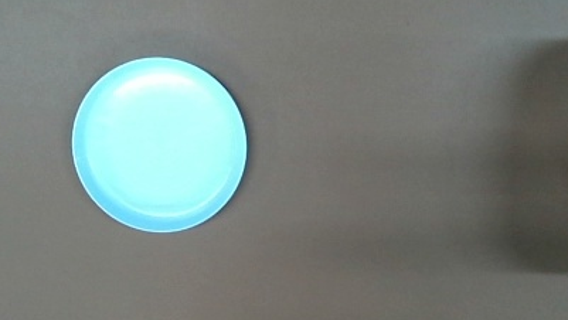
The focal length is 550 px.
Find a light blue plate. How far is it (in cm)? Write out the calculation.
Location: (159, 132)
Endpoints: (72, 145), (245, 145)
Apparent size = 245 - 72 = 173 px
True size ~ 18.5 cm
Distance from the camera = focal length * true size / apparent size = 550 * 18.5 / 173 = 58.8 cm
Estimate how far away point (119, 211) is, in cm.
60.5
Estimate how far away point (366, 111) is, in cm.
59.1
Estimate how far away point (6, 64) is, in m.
0.587
